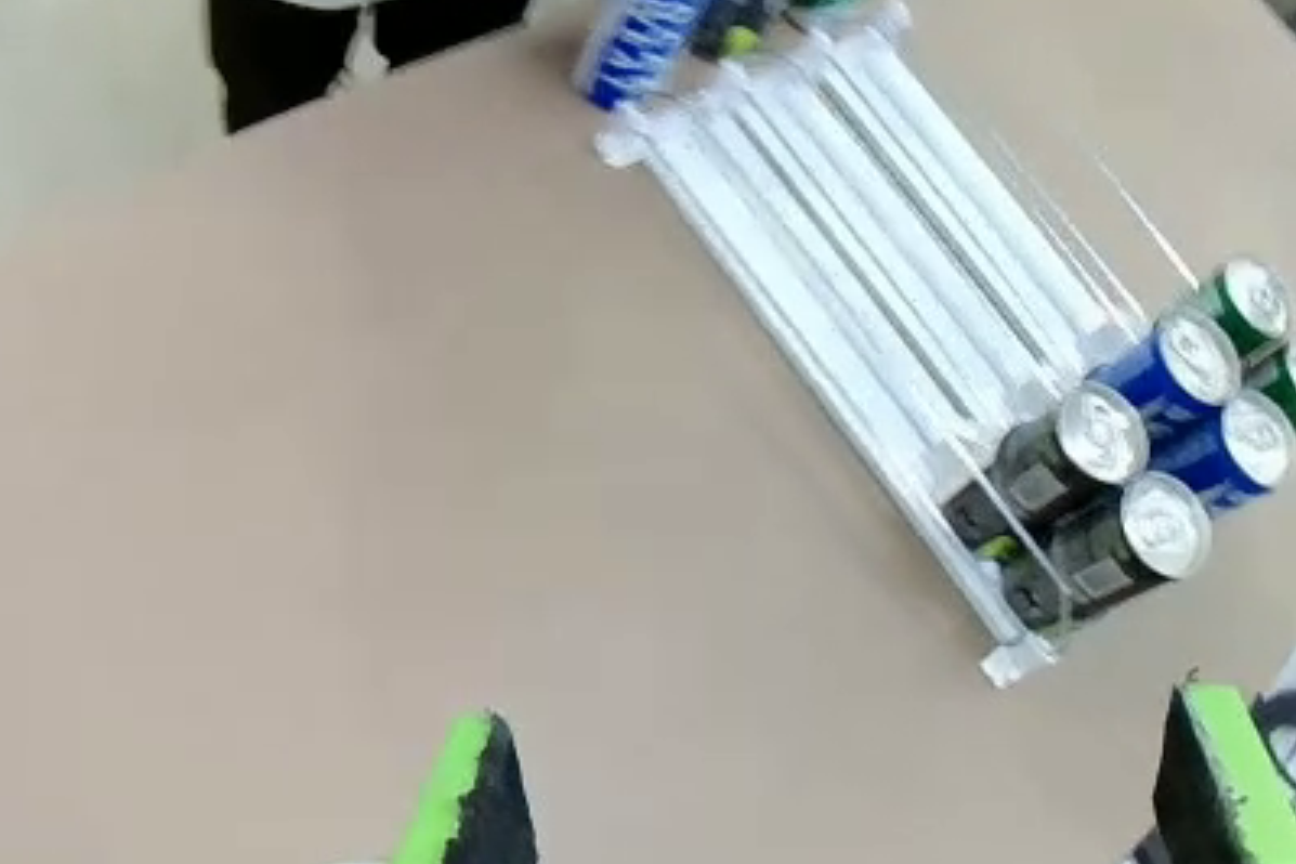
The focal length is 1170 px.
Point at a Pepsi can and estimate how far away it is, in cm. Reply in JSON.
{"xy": [1235, 453], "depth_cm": 55.2}
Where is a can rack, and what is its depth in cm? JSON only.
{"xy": [898, 251], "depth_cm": 70.2}
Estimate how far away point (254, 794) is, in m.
0.462
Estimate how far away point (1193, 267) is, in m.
0.810
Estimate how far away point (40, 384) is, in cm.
48.8
